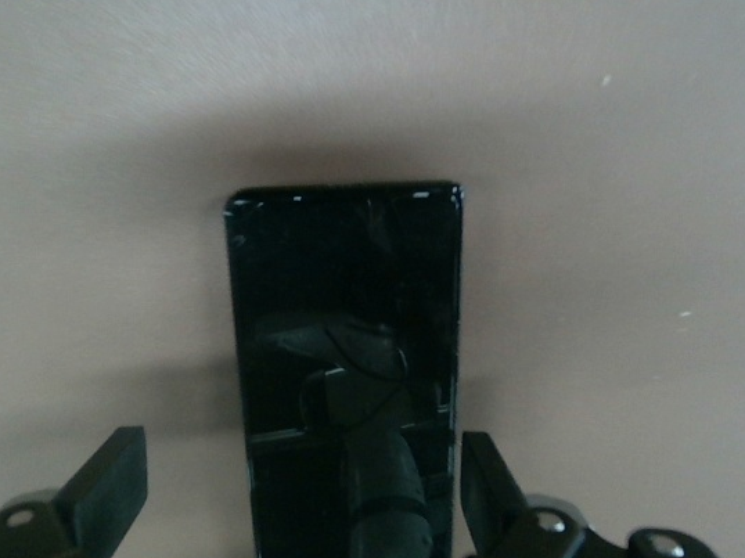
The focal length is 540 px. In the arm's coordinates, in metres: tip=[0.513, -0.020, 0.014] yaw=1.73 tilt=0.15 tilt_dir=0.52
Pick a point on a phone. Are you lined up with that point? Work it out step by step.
Phone: at (345, 273)
Where the gripper would land: (308, 443)
Error right in the picture ≈ 0.012 m
Error up in the picture ≈ 0.055 m
Picture right, in the arm's axes = (cos(yaw), sin(yaw)) = (cos(1.73), sin(1.73)) = (-0.159, 0.987)
Picture up, in the arm's axes = (-sin(yaw), cos(yaw)) = (-0.987, -0.159)
Move = error right · picture right + error up · picture up = 0.012 · (-0.159, 0.987) + 0.055 · (-0.987, -0.159) = (-0.056, 0.003) m
Goal = tip + move = (0.513, -0.020) + (-0.056, 0.003) = (0.457, -0.017) m
Distance to move = √((-0.056)² + 0.003²) = 0.056 m
Lined up (within 0.02 m)? 0.056 ≥ 0.02, so no
